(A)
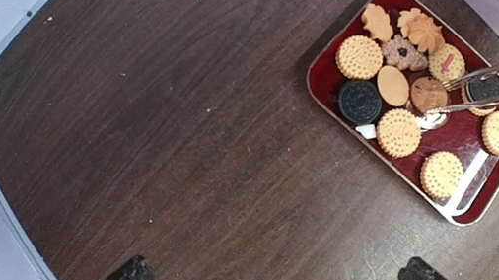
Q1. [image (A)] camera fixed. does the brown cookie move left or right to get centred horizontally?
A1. left

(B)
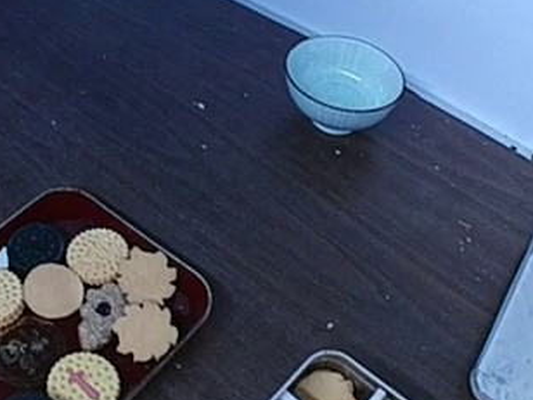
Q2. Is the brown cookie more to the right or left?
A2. left

